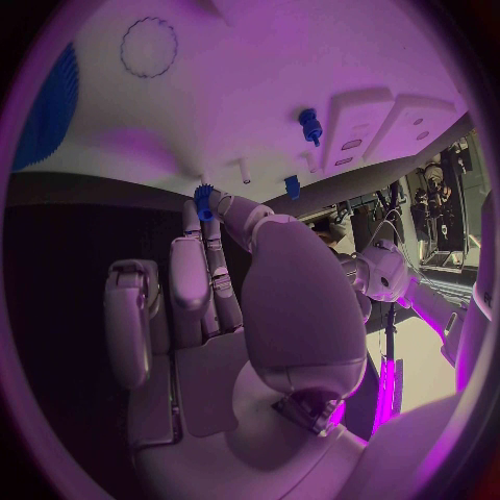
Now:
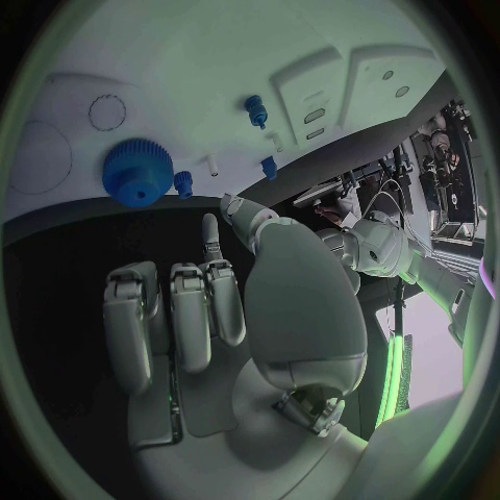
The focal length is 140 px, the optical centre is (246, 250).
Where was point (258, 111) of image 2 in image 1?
[314, 127]
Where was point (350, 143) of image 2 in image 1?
[363, 173]
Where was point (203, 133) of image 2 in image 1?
[248, 131]
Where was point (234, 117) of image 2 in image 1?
[284, 127]
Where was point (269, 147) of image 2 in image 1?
[300, 166]
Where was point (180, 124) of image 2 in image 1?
[231, 109]
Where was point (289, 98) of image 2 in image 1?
[342, 122]
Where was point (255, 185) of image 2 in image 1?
[267, 202]
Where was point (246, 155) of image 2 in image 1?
[275, 169]
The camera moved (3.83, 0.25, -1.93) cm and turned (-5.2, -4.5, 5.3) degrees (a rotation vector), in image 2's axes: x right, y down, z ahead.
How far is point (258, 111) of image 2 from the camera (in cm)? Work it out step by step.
Match in image 1: (314, 127)
Lens distortion: too large to triangulate
Depth by eye ≈ 8.4 cm
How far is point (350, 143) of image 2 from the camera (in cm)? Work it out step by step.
Match in image 1: (363, 173)
Lens distortion: too large to triangulate
Depth by eye ≈ 20.2 cm
